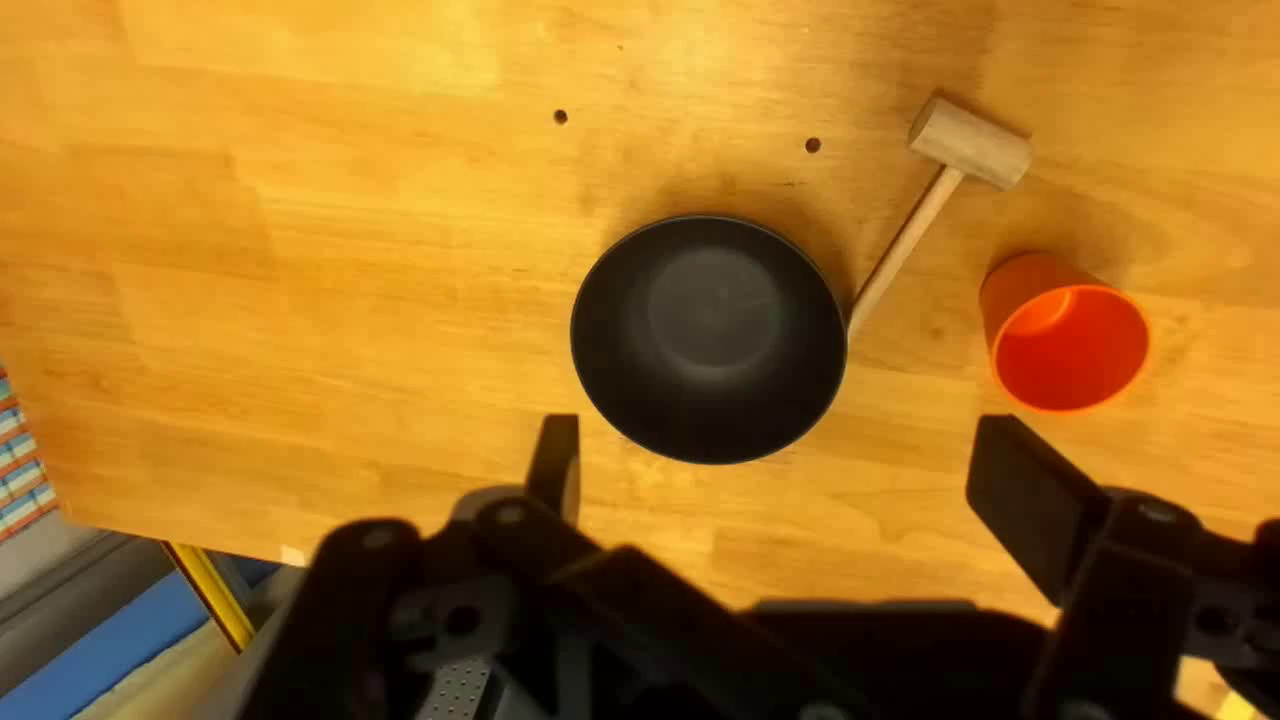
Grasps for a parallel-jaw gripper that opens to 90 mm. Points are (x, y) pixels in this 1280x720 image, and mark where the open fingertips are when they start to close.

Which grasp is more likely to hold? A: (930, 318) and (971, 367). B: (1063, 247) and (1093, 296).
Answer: B

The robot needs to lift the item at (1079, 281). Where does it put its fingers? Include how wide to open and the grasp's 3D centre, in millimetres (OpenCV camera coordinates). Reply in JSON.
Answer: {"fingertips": [[1008, 250], [1058, 317]], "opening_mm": 51, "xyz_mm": [218, -44, 412]}

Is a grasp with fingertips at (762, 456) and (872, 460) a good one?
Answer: No

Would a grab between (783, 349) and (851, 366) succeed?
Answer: Yes

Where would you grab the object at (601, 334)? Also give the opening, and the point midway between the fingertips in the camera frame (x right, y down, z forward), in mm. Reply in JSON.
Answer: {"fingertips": [[758, 353], [876, 353]], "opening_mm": 76, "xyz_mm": [113, -7, 484]}

